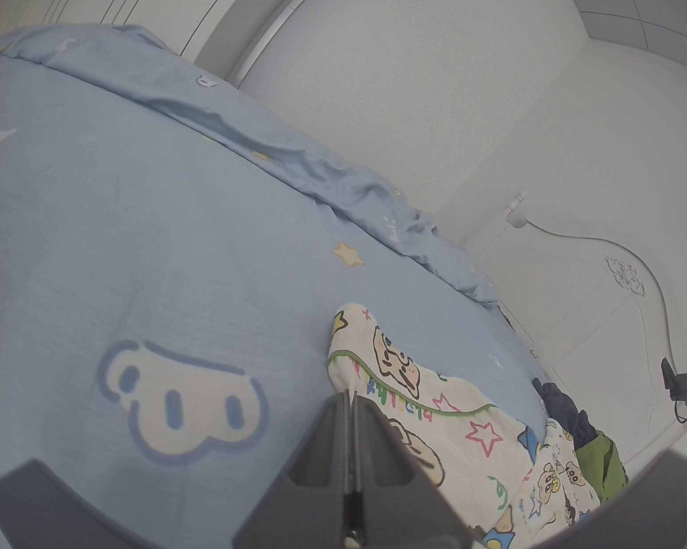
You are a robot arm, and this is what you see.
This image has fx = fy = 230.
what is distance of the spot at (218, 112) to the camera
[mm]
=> 239 millimetres
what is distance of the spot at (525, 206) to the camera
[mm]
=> 1042 millimetres
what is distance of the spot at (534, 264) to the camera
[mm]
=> 908 millimetres
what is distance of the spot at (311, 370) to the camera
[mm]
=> 101 millimetres
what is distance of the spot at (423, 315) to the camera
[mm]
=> 249 millimetres
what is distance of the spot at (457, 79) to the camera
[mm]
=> 1041 millimetres
